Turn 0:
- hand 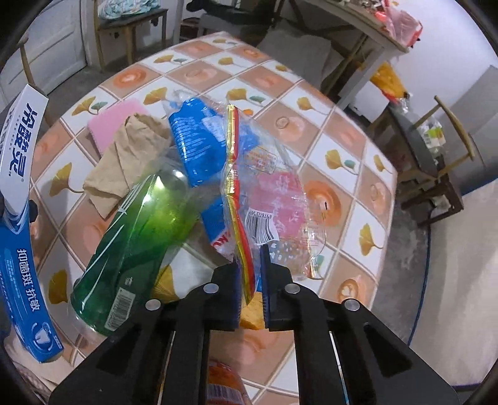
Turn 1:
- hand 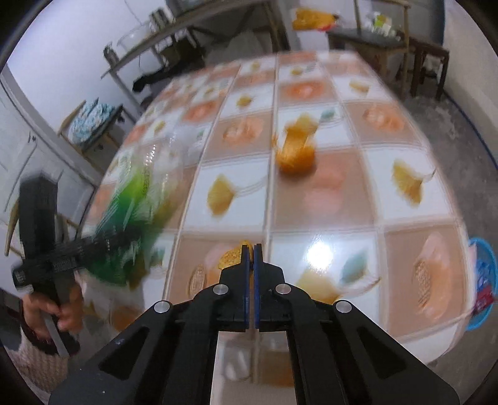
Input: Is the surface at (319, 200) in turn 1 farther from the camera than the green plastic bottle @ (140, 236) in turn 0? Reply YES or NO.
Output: YES
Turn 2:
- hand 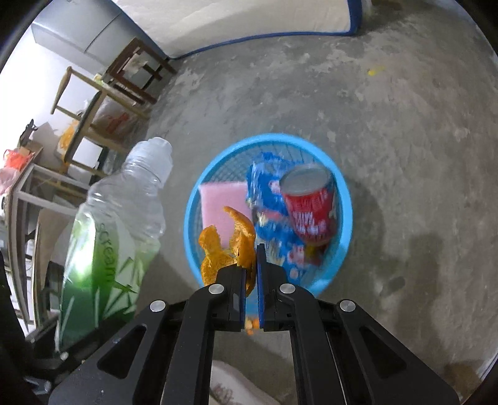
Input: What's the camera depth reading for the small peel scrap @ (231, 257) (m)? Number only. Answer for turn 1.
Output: 0.168
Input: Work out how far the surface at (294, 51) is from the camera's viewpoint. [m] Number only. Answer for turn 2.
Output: 0.580
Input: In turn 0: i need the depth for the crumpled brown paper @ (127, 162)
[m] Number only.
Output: 0.150
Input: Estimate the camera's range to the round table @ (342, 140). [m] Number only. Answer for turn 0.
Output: 0.314
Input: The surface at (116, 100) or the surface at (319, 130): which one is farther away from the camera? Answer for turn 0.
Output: surface at (319, 130)
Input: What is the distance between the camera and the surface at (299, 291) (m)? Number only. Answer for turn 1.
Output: 0.078
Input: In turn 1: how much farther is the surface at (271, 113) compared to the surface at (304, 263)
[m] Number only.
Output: 0.110
